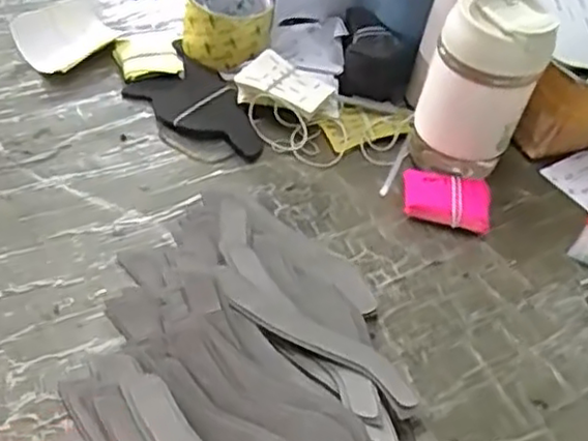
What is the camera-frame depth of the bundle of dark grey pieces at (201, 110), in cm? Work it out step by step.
Opposite edges: (135, 79), (256, 159)
Physical span across the view ≈ 13.7 cm
Span in the image = √((256 − 135)² + (159 − 79)²) = 145 px
Focal length ≈ 700 px
Depth = focal length × physical span / span in the image = 700 × 13.7 / 145 = 66.1 cm
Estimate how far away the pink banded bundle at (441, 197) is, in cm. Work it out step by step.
Opposite edges: (403, 194), (489, 208)
Physical span across the view ≈ 7.4 cm
Span in the image = √((489 − 403)² + (208 − 194)²) = 87 px
Depth = focal length × physical span / span in the image = 700 × 7.4 / 87 = 59.5 cm
